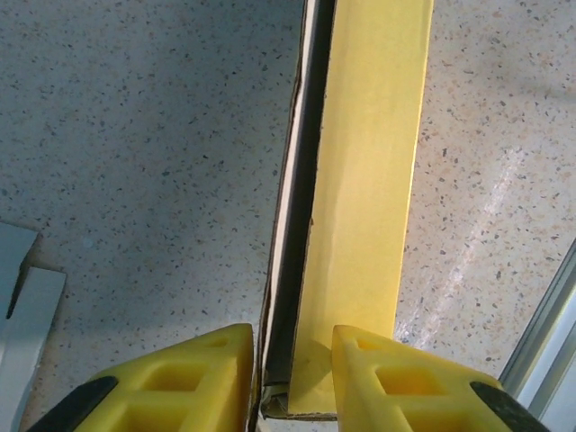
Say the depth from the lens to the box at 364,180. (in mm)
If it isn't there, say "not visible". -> 92
